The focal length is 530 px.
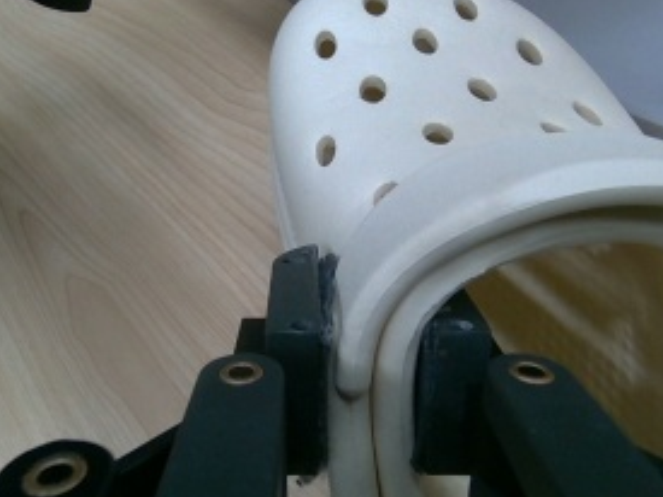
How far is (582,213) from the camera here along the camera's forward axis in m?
0.072

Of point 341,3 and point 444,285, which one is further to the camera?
point 341,3

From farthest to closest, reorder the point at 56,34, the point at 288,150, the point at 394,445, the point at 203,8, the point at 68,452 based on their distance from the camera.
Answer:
1. the point at 56,34
2. the point at 203,8
3. the point at 288,150
4. the point at 394,445
5. the point at 68,452

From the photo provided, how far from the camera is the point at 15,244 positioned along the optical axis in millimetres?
262

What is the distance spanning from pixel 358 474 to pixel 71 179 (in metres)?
0.251

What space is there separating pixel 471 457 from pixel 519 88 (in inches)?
2.77

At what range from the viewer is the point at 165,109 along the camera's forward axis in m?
0.282

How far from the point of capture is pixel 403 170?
3.63 inches

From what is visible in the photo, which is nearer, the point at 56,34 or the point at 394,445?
the point at 394,445

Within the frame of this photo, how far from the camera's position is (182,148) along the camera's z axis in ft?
0.870

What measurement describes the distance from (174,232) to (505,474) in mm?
200

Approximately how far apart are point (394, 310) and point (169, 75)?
10.34 inches

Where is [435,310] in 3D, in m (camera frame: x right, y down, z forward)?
(0.015, 0.009, 0.077)

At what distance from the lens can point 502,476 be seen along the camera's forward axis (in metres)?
0.068

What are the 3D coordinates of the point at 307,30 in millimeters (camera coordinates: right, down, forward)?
(-6, -56, 135)

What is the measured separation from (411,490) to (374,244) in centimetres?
4.0

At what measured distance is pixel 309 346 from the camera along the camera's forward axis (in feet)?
0.238

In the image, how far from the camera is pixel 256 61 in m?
0.282

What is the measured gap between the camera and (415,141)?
0.097 meters

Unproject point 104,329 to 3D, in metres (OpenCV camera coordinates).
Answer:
(-0.099, 0.035, 0.224)

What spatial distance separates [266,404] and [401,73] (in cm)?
7.9

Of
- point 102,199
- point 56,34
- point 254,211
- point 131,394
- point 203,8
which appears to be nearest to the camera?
point 131,394

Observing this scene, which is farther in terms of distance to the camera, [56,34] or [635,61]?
[56,34]
